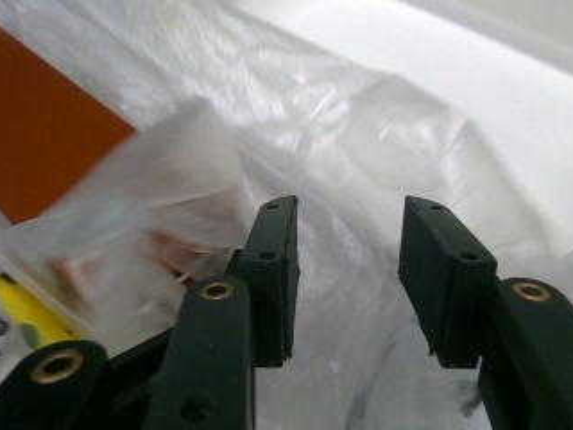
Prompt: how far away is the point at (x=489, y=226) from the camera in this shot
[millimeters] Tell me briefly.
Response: Looks like 170 millimeters.

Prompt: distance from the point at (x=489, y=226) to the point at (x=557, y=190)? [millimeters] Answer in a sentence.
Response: The distance is about 42 millimeters.

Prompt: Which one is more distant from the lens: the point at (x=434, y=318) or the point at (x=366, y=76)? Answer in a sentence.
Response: The point at (x=366, y=76) is further away.

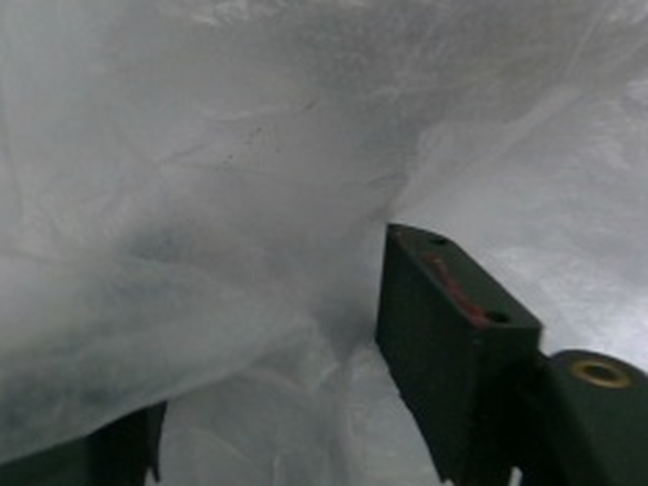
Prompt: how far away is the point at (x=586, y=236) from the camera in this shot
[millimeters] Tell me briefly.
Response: Looks like 134 millimeters.

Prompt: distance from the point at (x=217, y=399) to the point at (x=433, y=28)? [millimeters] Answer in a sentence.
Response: The distance is about 92 millimeters.

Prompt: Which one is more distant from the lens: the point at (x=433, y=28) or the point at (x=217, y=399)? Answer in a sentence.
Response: The point at (x=433, y=28) is further away.

